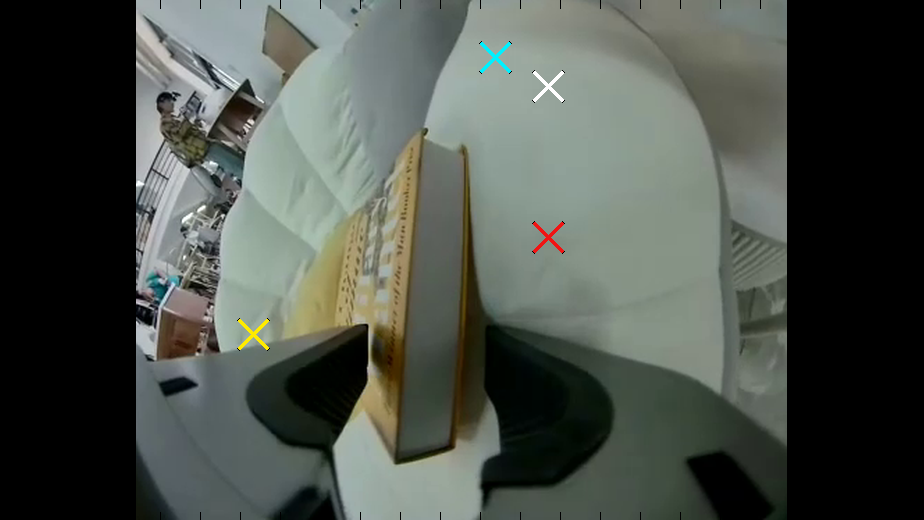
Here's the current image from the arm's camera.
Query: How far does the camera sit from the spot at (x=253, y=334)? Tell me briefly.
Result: The camera is 0.335 m from the spot at (x=253, y=334).
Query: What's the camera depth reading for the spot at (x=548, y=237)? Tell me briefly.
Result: About 0.080 m.
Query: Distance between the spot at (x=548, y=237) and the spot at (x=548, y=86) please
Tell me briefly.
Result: Estimated: 0.070 m.
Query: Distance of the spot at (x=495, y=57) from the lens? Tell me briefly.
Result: Close to 0.092 m.
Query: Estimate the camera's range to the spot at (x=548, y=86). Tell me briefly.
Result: 0.076 m, roughly.
